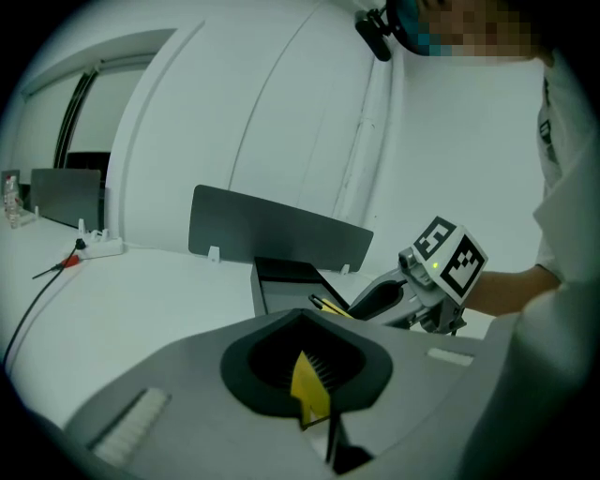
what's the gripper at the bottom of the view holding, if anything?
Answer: something yellow and black, not clear what
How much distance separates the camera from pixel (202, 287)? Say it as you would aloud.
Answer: thirty-two centimetres
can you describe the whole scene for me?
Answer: it's a fisheye view over a white table in a plain white room, with dark grey panels standing along the table and a black box or tray in the middle. a person in a white top with a blurred face is on the right, near a second gripper with a black-and-white marker cube on it. on the left there's a power strip with a cable, a clear bottle and a window.
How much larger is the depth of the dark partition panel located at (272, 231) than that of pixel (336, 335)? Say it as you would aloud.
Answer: forty-four centimetres
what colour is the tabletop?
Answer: white
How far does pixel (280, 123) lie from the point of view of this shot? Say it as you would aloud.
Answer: fifty-one centimetres
